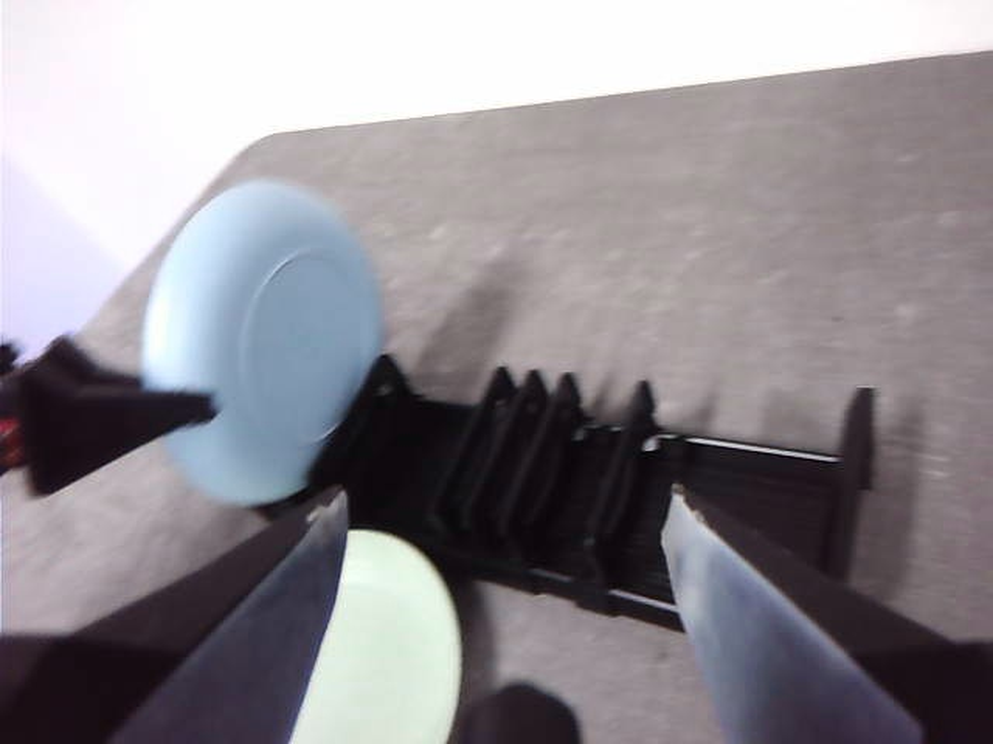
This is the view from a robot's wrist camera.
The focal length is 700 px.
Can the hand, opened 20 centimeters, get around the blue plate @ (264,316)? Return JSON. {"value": true}
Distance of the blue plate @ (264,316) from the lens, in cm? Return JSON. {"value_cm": 38.7}
